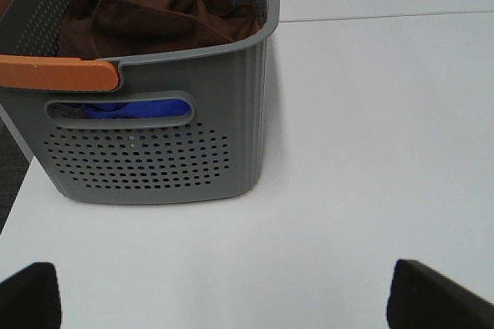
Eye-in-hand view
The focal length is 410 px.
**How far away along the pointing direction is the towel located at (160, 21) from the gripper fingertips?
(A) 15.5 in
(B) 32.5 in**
(A) 15.5 in

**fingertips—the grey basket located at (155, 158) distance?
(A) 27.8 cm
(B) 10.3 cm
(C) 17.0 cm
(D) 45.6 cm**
(A) 27.8 cm

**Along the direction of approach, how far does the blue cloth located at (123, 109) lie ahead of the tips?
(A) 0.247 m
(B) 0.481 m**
(A) 0.247 m

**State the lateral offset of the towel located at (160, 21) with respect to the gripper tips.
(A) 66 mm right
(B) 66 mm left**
(B) 66 mm left

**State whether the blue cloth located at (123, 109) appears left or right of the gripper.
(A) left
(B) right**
(A) left

